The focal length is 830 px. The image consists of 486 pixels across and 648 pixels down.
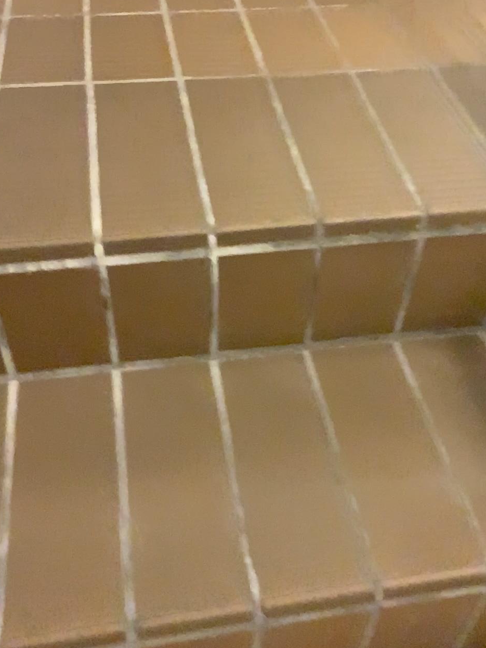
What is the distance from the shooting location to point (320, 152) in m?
0.87

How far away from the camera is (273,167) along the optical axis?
2.77 ft

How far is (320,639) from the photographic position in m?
0.78

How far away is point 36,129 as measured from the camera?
35.2 inches

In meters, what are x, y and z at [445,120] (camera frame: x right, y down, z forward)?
(0.23, -0.23, 0.92)

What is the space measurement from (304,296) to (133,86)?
1.10 feet

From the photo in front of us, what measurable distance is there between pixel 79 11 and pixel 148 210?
488mm

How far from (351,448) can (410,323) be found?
183mm

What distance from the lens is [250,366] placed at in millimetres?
903

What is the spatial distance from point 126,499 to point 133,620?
4.5 inches

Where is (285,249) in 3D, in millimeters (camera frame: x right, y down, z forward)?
(41, -71, 795)

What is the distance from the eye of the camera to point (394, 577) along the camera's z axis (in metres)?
0.72

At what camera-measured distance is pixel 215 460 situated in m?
0.81

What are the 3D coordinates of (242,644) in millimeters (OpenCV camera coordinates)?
(0, 283, 747)

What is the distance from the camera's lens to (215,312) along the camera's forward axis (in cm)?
86

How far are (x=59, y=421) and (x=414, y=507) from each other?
0.36m

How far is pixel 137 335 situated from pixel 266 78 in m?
0.36

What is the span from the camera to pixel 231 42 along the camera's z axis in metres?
1.07
